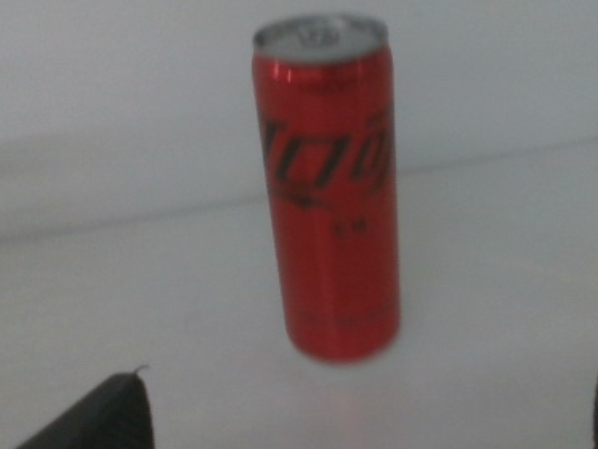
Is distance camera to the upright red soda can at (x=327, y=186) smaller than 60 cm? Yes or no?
yes

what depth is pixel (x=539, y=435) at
28.8 cm

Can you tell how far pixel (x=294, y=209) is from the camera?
29.1 cm

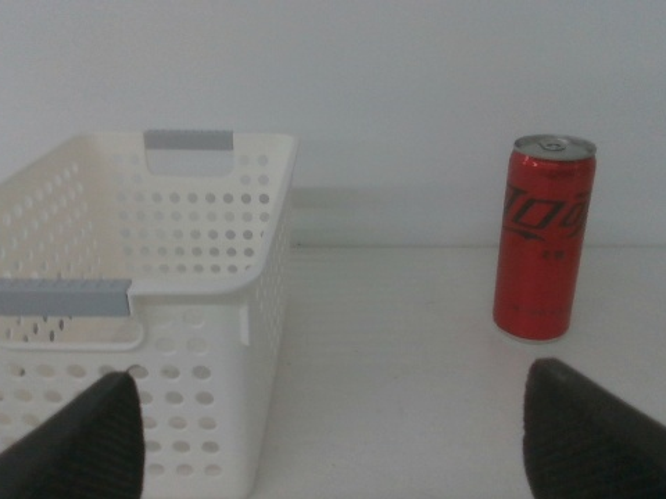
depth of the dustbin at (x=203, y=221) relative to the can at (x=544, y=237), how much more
11.2 cm

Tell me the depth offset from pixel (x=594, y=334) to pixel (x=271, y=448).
-10.8 cm

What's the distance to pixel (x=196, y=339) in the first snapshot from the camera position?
36.4 cm

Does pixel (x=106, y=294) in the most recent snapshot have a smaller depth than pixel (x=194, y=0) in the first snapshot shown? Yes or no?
yes

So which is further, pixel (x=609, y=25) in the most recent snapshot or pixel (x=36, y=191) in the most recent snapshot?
pixel (x=609, y=25) in the most recent snapshot

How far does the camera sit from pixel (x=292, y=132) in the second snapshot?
59.6 cm

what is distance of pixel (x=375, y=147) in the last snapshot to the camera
60.3 cm

